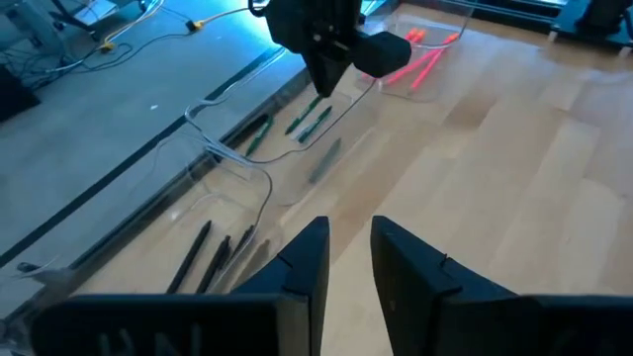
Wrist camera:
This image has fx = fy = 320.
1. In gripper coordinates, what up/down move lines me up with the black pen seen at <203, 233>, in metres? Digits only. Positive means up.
-0.152
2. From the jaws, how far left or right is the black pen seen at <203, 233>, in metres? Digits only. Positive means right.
-0.163
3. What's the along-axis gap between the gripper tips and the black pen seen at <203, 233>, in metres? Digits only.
0.273
